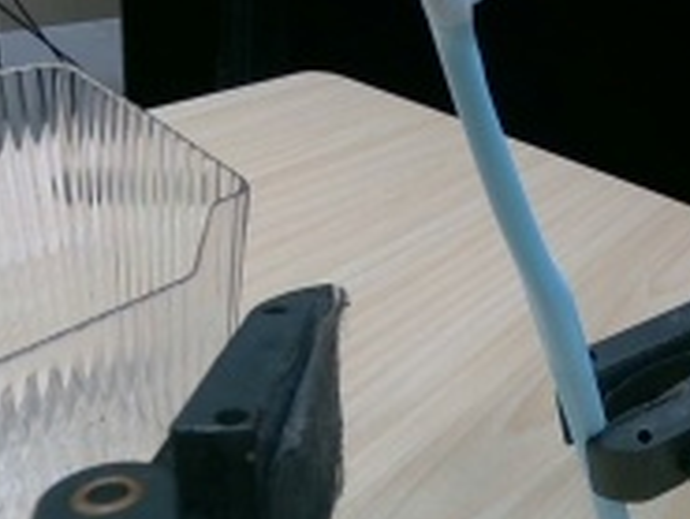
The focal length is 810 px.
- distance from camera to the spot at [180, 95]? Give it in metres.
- Around 1.517 m.
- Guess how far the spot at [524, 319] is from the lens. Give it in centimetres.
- 37.5 cm or so.
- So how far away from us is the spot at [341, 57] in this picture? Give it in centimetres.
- 136.9 cm, roughly.
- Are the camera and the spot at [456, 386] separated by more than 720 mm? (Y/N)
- N
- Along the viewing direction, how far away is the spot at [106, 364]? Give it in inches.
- 8.5 in from the camera.
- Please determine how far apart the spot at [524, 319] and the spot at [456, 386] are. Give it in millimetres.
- ~65 mm
